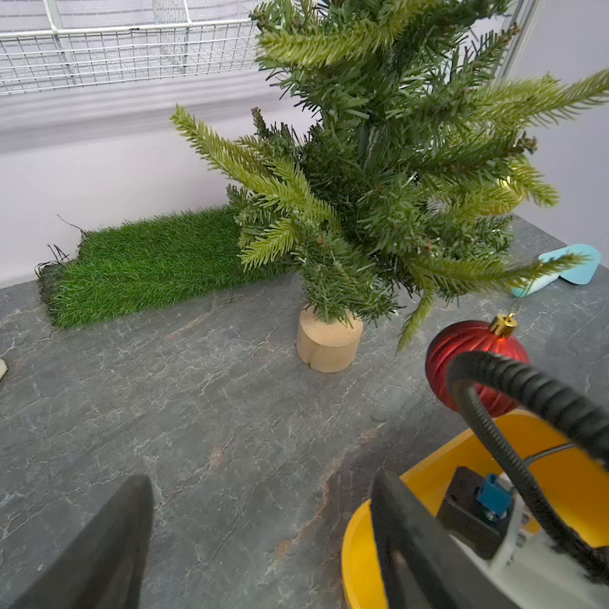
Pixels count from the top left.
Robot self-check: advance 12 inches in gripper direction; still short of the red ornament at <464, 337>? (Y/N)

N.

How should I move, left or right, to get my gripper in line with the red ornament at <464, 337>?

Right.

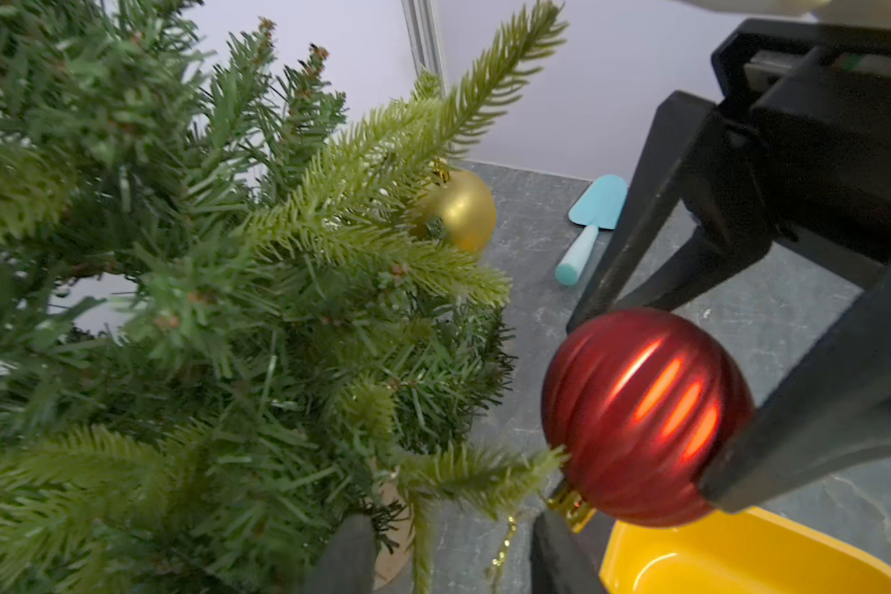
Robot self-check: advance 3.6 inches in gripper direction; still short of the gold ornament at <458, 201>? (Y/N)

Y.

How should I move, left or right, to get my gripper in line with the red ornament at <647, 390>?

Right.

